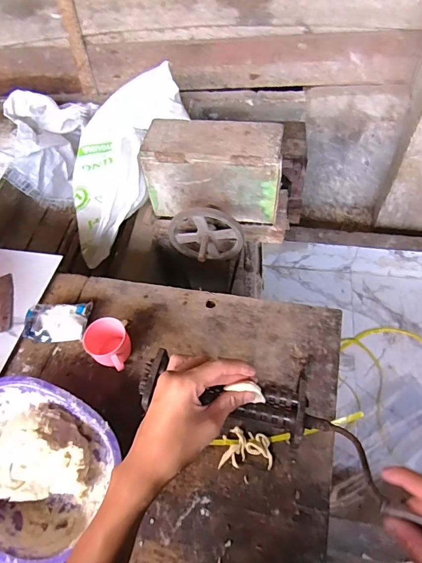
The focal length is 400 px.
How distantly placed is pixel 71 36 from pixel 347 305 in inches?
62.57

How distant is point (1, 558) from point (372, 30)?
1811 millimetres

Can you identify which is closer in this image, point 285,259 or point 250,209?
point 250,209

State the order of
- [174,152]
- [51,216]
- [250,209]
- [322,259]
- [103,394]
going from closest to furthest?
1. [103,394]
2. [174,152]
3. [250,209]
4. [51,216]
5. [322,259]

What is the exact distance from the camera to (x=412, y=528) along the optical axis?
308mm

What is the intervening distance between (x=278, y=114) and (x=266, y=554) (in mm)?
1588

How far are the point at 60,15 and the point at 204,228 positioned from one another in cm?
116.0

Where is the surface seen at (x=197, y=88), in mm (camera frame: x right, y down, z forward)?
(-55, -812, 1667)

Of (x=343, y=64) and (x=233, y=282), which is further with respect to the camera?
(x=343, y=64)

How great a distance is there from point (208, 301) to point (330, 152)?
1.30 metres

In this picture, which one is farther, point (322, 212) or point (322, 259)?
point (322, 212)

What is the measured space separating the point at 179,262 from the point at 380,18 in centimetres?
114.4

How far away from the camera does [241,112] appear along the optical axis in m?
1.70

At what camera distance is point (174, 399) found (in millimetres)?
359

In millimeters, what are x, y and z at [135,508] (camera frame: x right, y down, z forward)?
(-65, 195, 340)

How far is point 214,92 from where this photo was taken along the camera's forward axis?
5.437 feet

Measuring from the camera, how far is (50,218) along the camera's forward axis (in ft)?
5.00

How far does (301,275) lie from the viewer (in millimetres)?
1815

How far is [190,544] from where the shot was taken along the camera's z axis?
566mm

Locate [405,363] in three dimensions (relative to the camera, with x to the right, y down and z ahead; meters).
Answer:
(0.763, 0.319, 1.551)

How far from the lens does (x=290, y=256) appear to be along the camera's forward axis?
1761mm

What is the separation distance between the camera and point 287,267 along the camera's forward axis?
1.80m

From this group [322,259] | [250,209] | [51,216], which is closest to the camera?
[250,209]
